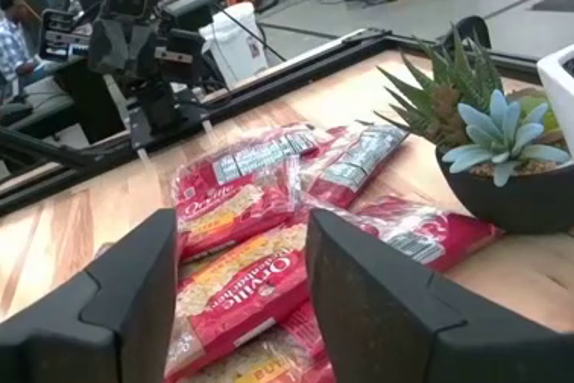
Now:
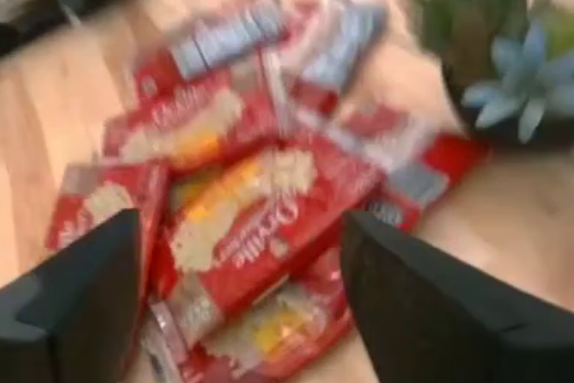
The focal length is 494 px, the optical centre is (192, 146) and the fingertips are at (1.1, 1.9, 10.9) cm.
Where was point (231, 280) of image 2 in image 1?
[217, 320]
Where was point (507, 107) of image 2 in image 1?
[477, 158]
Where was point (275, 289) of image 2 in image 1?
[259, 332]
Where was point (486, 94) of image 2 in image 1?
[458, 152]
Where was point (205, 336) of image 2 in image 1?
[183, 369]
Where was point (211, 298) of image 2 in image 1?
[195, 334]
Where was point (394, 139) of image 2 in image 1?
[397, 216]
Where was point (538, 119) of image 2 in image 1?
[510, 169]
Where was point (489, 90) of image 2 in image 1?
[462, 150]
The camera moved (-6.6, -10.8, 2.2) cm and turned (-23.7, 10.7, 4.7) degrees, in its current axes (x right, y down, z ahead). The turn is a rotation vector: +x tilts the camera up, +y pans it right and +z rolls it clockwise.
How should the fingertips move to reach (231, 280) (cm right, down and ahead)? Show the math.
Same point in image 1: (217, 320)
Lens distortion: small
Without the rotation = (217, 320) rotated by (23.7, -10.7, -4.7) degrees = (130, 110)
Disparity in y = 110 − 280 = -170 px
Pixels from centre = 110 − 146 = -36 px
Depth = (focal length × move down − pixels from centre × move ahead) ÷ disparity = (494 × (-10.8) − (-36) × 2.2) ÷ (-170) = (-5335.2 − (-79.2)) ÷ (-170) = -5256 ÷ (-170) = 30.9 cm
Right of the camera = (x − centre x) × depth ÷ focal length = (231 − 192) × 30.9 ÷ 494 = 2.4 cm
Down from the camera = (y − centre y) × depth ÷ focal length = (280 − 146) × 30.9 ÷ 494 = 8.4 cm
From the fingertips = (right, down, depth) − fingertips = (2.4, 8.4, 30.9) − (1.1, 1.9, 10.9) = (1.3, 6.5, 20.0) cm
Would closing now pinch that exact spot? no
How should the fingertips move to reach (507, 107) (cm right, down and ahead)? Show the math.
Same point in image 1: (477, 158)
Lens distortion: small
Without the rotation = (477, 158) rotated by (23.7, -10.7, -4.7) degrees = (374, -69)
Disparity in y = -69 − 107 = -176 px
Pixels from centre = -69 − 146 = -215 px
Depth = (focal length × move down − pixels from centre × move ahead) ÷ disparity = (494 × (-10.8) − (-215) × 2.2) ÷ (-176) = (-5335.2 − (-473)) ÷ (-176) = -4862.2 ÷ (-176) = 27.6 cm
Right of the camera ≈ 17.8 cm
Down from the camera ≈ -2.2 cm
From the fingertips = (right, down, depth) − fingertips = (17.8, -2.2, 27.6) − (1.1, 1.9, 10.9) = (16.7, -4.1, 16.7) cm
Would closing now pinch that exact spot? no
